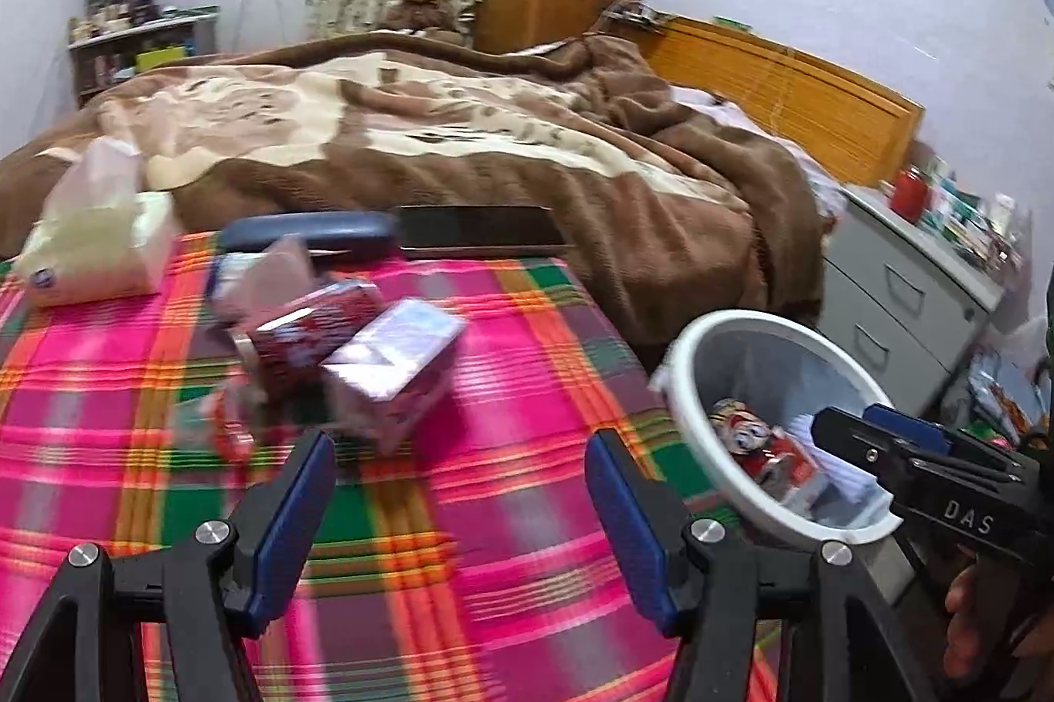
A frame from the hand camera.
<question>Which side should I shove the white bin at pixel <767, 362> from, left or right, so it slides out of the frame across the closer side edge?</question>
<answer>left</answer>
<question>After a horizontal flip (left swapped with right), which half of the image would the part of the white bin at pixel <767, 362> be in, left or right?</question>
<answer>left</answer>
